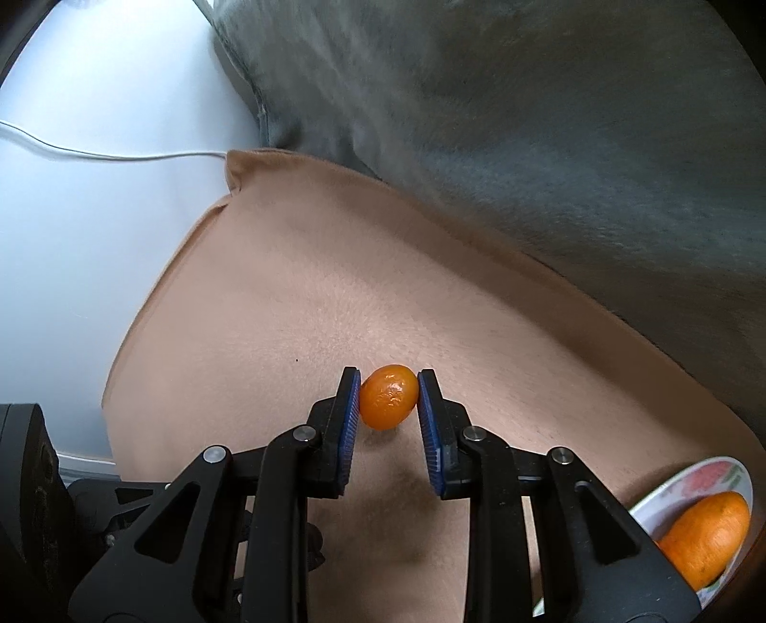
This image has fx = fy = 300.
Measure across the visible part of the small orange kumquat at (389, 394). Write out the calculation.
Actual size ≈ 3.0 cm
Endpoints: (389, 364), (389, 429)
Size in the image = 429 - 364 = 65 px
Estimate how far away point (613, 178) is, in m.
0.070
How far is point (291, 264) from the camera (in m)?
0.223
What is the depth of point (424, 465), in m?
0.145
